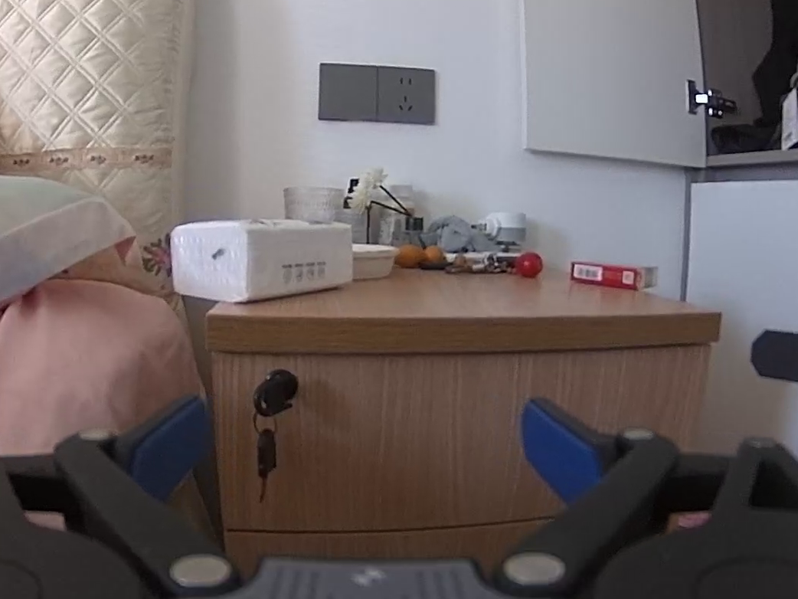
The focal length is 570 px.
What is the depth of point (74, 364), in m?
0.36
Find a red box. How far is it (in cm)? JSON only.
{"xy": [604, 275], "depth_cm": 56.6}
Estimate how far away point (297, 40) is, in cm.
79.5
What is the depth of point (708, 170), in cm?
86.8
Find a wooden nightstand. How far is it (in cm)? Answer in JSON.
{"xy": [416, 368], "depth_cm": 39.2}
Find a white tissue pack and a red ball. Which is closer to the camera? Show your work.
White tissue pack: at (255, 257), depth ≈ 41.0 cm
Red ball: at (528, 264), depth ≈ 63.4 cm
Depths: 41.0 < 63.4
Closer to the camera: white tissue pack
